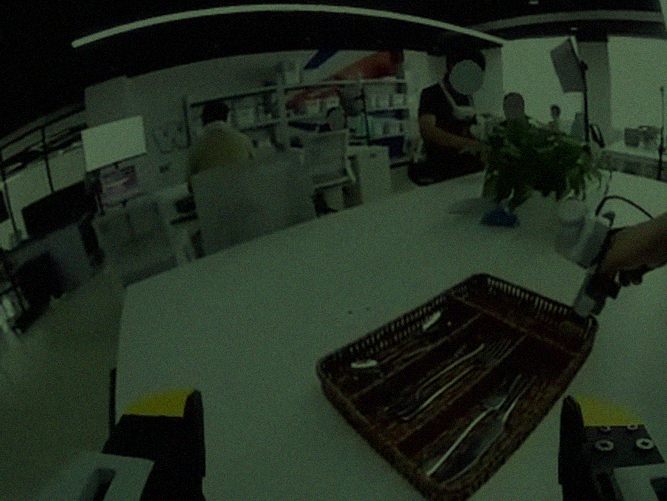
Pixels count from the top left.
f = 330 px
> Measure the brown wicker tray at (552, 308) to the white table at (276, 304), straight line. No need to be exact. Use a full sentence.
The distance from the brown wicker tray at (552, 308) to the white table at (276, 304) is 53 centimetres.
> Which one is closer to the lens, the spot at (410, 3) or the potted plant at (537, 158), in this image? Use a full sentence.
Of the spot at (410, 3) and the potted plant at (537, 158), the one in front from the camera's view is the potted plant at (537, 158).
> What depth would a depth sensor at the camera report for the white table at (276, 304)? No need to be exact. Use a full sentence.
In camera coordinates, the white table at (276, 304) has a depth of 67 centimetres.
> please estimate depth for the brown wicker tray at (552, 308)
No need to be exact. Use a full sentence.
Measured from the camera, the brown wicker tray at (552, 308) is 42 centimetres away.
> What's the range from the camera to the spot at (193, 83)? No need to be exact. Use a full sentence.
The depth of the spot at (193, 83) is 402 centimetres.
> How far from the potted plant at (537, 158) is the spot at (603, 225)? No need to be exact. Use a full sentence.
Going straight from the spot at (603, 225) to the potted plant at (537, 158) covers 44 centimetres.
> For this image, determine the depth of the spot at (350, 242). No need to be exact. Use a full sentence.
The estimated depth of the spot at (350, 242) from the camera is 92 centimetres.
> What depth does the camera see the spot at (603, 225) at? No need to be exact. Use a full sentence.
The depth of the spot at (603, 225) is 30 centimetres.
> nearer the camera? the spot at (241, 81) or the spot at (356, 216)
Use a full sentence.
Looking at the spot at (241, 81) and the spot at (356, 216), the camera sits closer to the spot at (356, 216).
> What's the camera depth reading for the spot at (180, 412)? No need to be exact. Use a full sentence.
From the viewpoint of this photo, the spot at (180, 412) is 9 centimetres away.
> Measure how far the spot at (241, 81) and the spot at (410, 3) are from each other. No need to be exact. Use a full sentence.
The distance from the spot at (241, 81) to the spot at (410, 3) is 272 centimetres.
